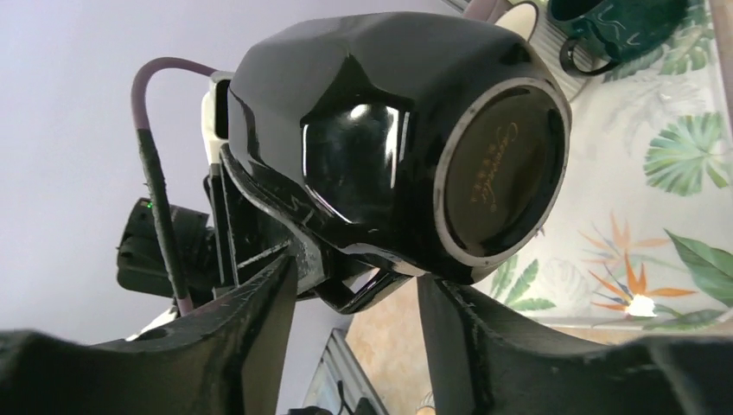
Measured directly from the gripper's fingertips, is the leaf-print tray at (624, 265) at most 0.2 meters away?
[A] Yes
[B] No
B
Which vertical direction in the frame gets the leaf-print tray at (624, 265) over to the white ribbed ceramic mug at (525, 21)?
[A] down
[B] up
B
Would the gripper's fingertips stop short of the white ribbed ceramic mug at (525, 21) on a forward move of 0.6 meters?
[A] No
[B] Yes
A
The white ribbed ceramic mug at (525, 21) left or right of gripper?
[A] left
[B] right
B
